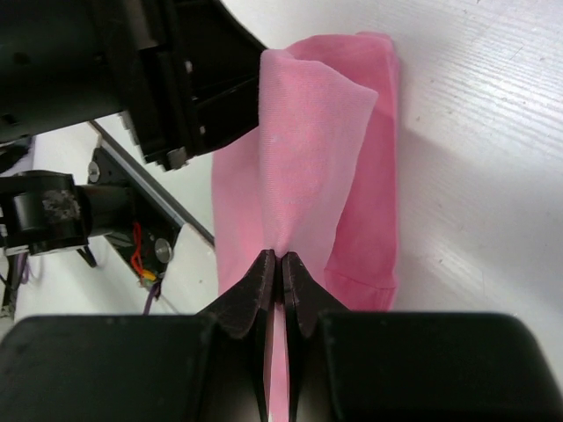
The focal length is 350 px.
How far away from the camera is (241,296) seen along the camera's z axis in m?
0.093

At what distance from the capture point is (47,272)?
647 millimetres

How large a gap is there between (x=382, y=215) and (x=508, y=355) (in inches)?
8.33

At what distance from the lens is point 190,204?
1.242 ft

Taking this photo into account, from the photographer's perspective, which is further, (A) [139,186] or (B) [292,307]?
(A) [139,186]

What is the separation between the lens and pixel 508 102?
0.201 metres

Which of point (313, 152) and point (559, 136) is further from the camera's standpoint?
point (559, 136)

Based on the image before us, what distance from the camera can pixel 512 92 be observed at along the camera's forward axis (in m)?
0.199

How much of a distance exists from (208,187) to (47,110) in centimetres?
23.4

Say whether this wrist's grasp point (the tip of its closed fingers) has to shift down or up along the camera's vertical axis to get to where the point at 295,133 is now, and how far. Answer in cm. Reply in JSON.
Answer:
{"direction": "up", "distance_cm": 4.9}

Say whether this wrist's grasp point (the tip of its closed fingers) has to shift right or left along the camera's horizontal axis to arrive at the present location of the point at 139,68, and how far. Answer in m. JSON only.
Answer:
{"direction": "left", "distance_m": 0.049}

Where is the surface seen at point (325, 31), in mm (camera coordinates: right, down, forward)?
(36, -137, 263)

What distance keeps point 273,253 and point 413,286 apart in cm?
15.1

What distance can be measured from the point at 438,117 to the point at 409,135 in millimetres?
21

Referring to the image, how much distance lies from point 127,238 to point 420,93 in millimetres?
379

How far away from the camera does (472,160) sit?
21.5cm

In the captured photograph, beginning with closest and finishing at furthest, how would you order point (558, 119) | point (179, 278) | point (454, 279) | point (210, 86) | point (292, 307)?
point (292, 307) → point (210, 86) → point (558, 119) → point (454, 279) → point (179, 278)

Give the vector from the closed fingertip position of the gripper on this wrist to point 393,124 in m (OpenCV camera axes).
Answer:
(0.077, -0.078, 0.082)

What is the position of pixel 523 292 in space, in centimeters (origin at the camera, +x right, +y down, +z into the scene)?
(14.8, 5.0, 20.7)

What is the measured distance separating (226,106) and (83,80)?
63mm

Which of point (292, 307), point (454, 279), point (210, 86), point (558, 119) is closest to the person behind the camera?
point (292, 307)

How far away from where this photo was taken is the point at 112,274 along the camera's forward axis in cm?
49.8

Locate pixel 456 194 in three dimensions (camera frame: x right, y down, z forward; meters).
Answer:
(0.115, -0.010, 0.223)

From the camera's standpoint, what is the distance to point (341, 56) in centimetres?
23.5

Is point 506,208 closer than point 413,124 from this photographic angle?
Yes

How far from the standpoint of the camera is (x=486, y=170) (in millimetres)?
211

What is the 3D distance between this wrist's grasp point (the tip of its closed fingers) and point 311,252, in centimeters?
1.5
